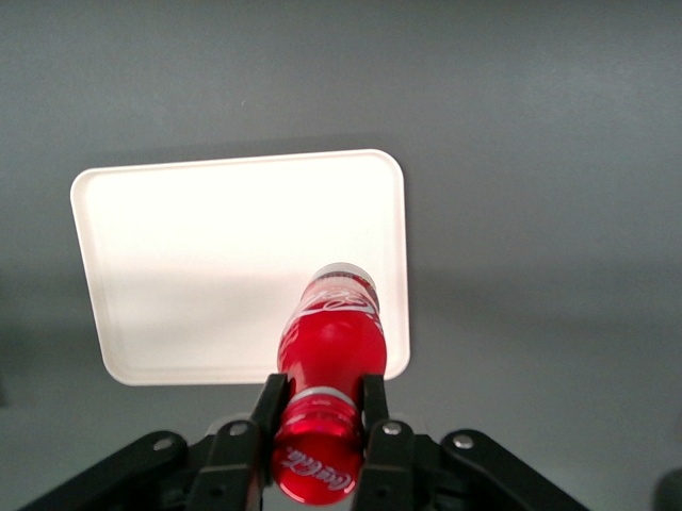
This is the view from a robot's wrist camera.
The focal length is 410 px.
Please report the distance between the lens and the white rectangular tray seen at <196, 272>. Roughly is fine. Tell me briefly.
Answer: From the viewpoint of this photo, the white rectangular tray seen at <196, 272> is 48cm away.
